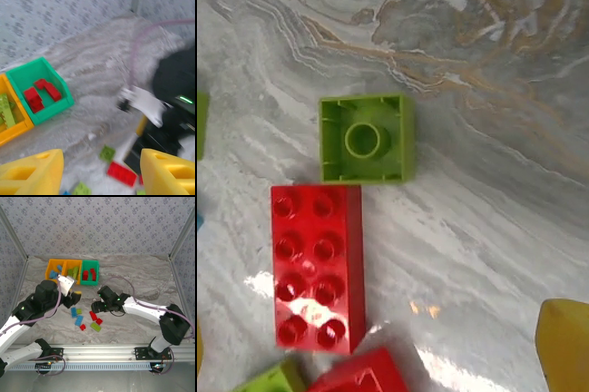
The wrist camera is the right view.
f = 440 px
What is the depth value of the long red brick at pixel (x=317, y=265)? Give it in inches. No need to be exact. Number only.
6
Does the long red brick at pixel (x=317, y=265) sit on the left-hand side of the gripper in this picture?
yep
